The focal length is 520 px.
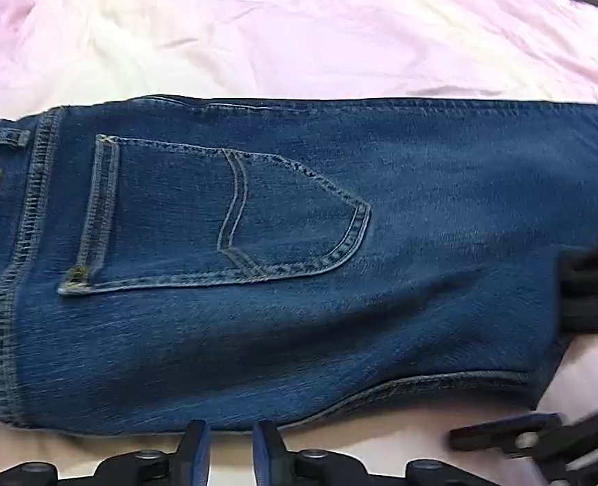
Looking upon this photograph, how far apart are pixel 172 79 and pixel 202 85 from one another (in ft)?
0.091

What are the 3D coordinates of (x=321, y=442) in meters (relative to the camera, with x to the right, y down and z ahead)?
(0.011, 0.086, 0.212)

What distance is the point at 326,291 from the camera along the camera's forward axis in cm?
22.8

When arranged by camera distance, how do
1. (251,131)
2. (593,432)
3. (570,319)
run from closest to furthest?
1. (593,432)
2. (570,319)
3. (251,131)

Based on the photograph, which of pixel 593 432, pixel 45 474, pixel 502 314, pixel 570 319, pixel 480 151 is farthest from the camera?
pixel 480 151

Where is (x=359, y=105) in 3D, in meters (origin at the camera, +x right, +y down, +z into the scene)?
(0.048, -0.108, 0.393)

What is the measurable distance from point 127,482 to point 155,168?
9.07 inches

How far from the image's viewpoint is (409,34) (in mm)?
542

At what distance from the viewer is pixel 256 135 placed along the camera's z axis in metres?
0.345

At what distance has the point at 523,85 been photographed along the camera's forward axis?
504 mm

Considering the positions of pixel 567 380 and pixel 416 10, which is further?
pixel 416 10

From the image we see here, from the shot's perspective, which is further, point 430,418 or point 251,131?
point 251,131

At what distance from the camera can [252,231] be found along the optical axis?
28.0 cm

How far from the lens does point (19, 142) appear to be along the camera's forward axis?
26.3 cm

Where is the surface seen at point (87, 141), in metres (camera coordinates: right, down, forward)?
(-0.122, -0.063, 0.283)

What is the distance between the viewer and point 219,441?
20.4cm

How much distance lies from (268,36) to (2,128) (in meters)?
0.295

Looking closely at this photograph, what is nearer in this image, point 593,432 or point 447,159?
point 593,432

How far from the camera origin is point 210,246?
10.31 inches

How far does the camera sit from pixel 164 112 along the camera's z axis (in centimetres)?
32.2

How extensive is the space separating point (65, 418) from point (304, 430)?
10.2cm

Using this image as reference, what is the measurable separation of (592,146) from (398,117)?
0.675 feet

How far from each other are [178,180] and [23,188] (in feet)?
0.291
